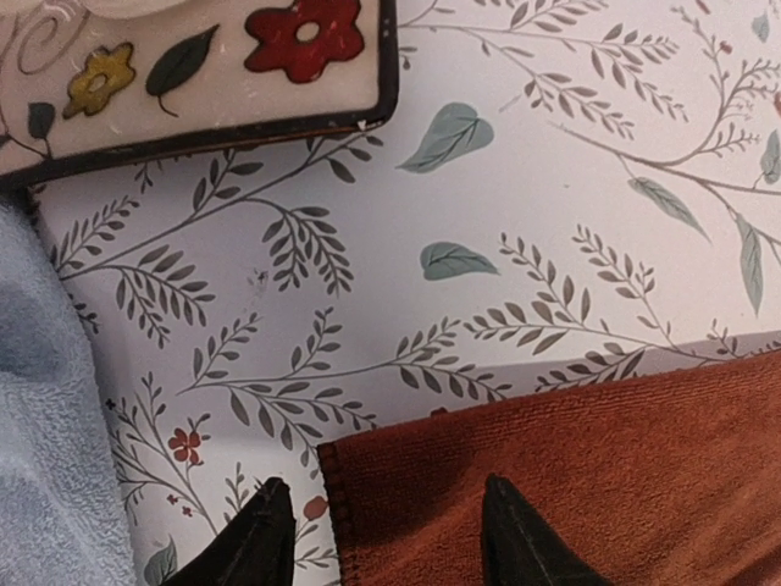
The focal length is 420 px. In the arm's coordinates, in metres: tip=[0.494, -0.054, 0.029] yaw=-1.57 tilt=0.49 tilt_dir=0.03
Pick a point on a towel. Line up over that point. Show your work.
Towel: pixel (652, 473)
Going straight down, the gripper lands at: (389, 473)
Offset right in the picture ≈ 0.090 m
Offset up in the picture ≈ -0.010 m
Picture right, in the arm's axes = (cos(yaw), sin(yaw)) = (cos(-1.57), sin(-1.57)) = (0.001, -1.000)
Picture up, in the arm's axes = (-sin(yaw), cos(yaw)) = (1.000, 0.001)
Move = offset right × picture right + offset up × picture up = 0.090 × (0.001, -1.000) + (-0.010) × (1.000, 0.001) = (-0.010, -0.090) m
Goal = tip + move = (0.494, -0.054) + (-0.010, -0.090) = (0.484, -0.144) m
Distance to move = √((-0.010)² + (-0.090)²) = 0.091 m
Lined up to begin with (within 0.02 m)? 0.091 ≥ 0.02, so no
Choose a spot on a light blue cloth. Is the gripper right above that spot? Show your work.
Light blue cloth: pixel (64, 524)
Going straight down, the gripper lands at: (389, 473)
Offset right in the picture ≈ -0.108 m
Offset up in the picture ≈ -0.027 m
Picture right, in the arm's axes = (cos(yaw), sin(yaw)) = (cos(-1.57), sin(-1.57)) = (0.001, -1.000)
Picture up, in the arm's axes = (-sin(yaw), cos(yaw)) = (1.000, 0.001)
Move = offset right × picture right + offset up × picture up = -0.108 × (0.001, -1.000) + (-0.027) × (1.000, 0.001) = (-0.027, 0.108) m
Goal = tip + move = (0.494, -0.054) + (-0.027, 0.108) = (0.467, 0.054) m
Distance to move = √((-0.027)² + 0.108²) = 0.111 m
Lined up (within 0.02 m)? 0.111 ≥ 0.02, so no
